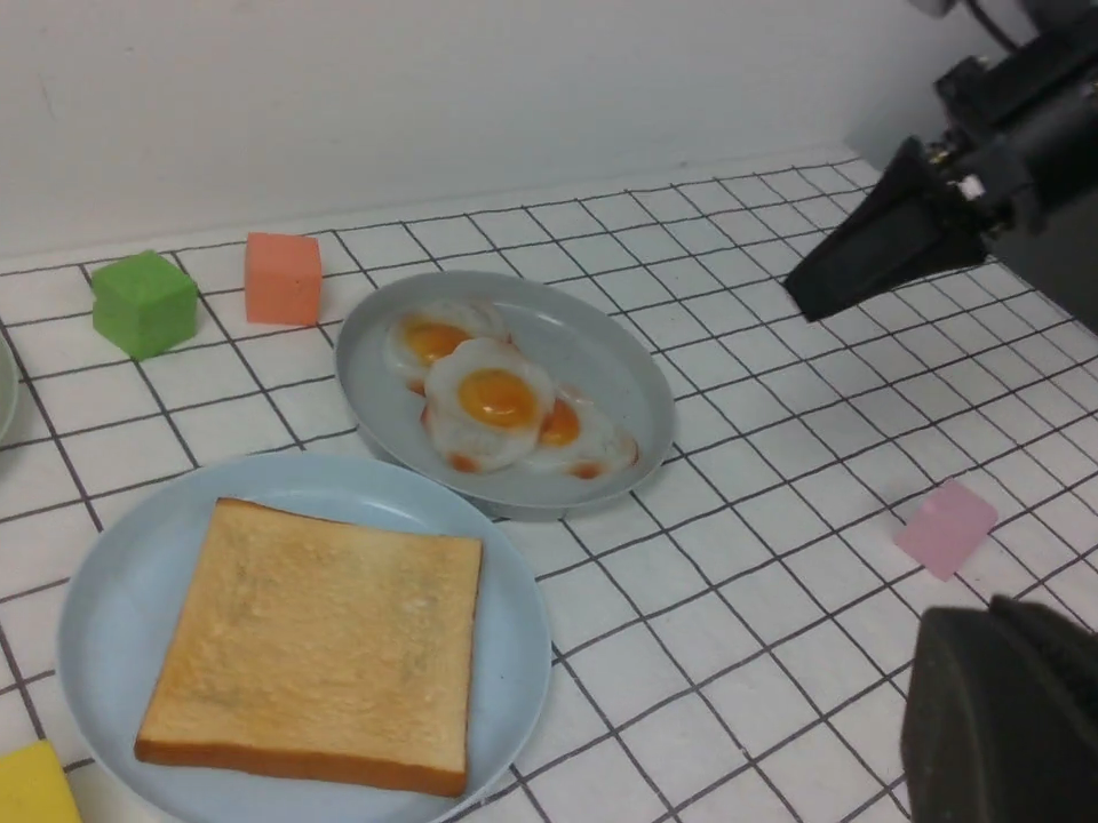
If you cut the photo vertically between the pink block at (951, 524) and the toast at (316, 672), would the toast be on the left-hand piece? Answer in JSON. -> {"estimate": "yes"}
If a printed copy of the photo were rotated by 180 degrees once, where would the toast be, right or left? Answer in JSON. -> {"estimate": "right"}
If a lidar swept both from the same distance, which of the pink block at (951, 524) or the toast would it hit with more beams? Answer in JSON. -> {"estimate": "the toast"}
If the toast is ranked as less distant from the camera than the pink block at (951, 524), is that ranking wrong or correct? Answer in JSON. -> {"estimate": "correct"}
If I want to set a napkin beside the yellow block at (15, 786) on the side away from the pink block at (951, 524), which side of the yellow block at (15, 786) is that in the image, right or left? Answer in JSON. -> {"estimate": "left"}
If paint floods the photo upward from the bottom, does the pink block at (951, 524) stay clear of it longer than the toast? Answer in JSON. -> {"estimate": "yes"}
